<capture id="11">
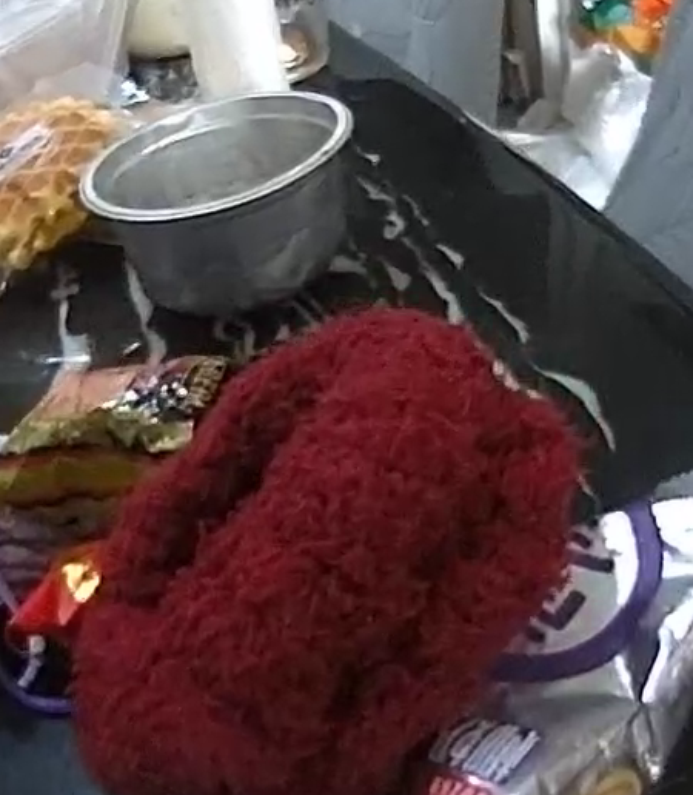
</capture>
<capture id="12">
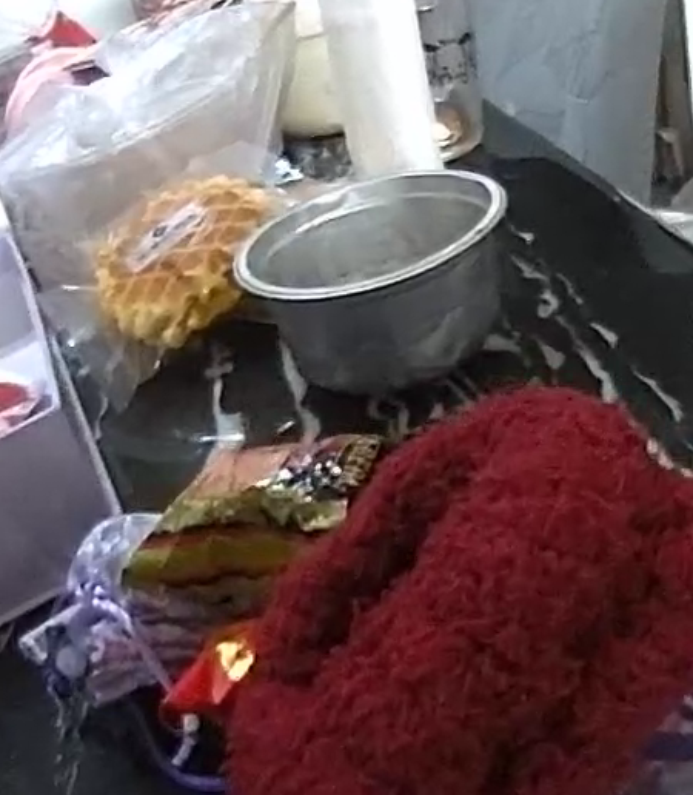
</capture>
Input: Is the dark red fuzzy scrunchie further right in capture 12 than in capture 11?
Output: Yes
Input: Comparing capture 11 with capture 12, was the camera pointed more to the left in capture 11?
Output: No
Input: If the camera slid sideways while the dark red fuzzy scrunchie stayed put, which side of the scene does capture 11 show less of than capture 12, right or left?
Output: Left
